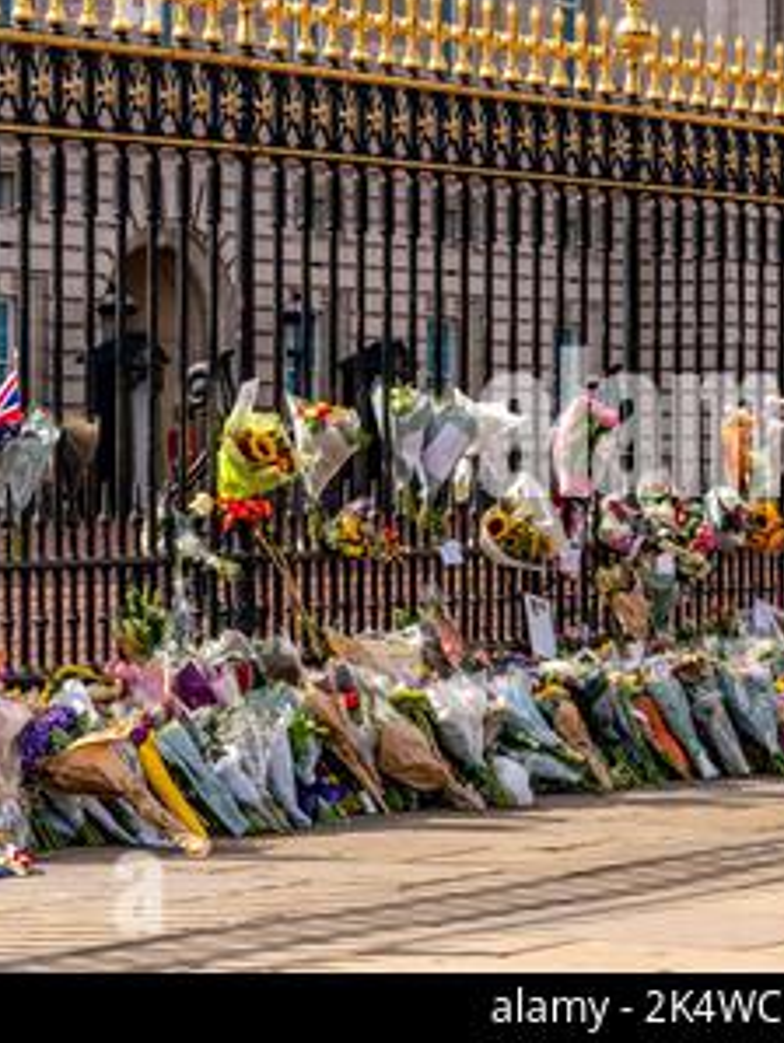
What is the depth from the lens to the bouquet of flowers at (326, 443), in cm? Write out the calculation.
Edges: (314, 400), (314, 502)
Actual size across the line of sight ≈ 36.5 cm
Apparent size = 502 − 400 = 102 px
Focal length ≈ 3650 px
Depth = focal length × actual size ÷ apparent size = 3650 × 36.5 ÷ 102 = 1306.1 cm
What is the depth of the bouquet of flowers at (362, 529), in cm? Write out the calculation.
Edges: (323, 534), (399, 534)
Actual size across the line of sight ≈ 27.5 cm
Apparent size = 399 − 323 = 76 px
Depth = focal length × actual size ÷ apparent size = 3650 × 27.5 ÷ 76 = 1320.7 cm
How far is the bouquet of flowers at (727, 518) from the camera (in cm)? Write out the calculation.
Edges: (724, 484), (725, 551)
Actual size across the line of sight ≈ 26.9 cm
Apparent size = √((725 − 724)² + (551 − 484)²) = 67 px
Depth = focal length × actual size ÷ apparent size = 3650 × 26.9 ÷ 67 = 1465.4 cm
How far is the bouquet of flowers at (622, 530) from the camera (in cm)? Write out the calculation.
Edges: (623, 497), (623, 556)
Actual size across the line of sight ≈ 22.6 cm
Apparent size = 556 − 497 = 59 px
Depth = focal length × actual size ÷ apparent size = 3650 × 22.6 ÷ 59 = 1398.1 cm
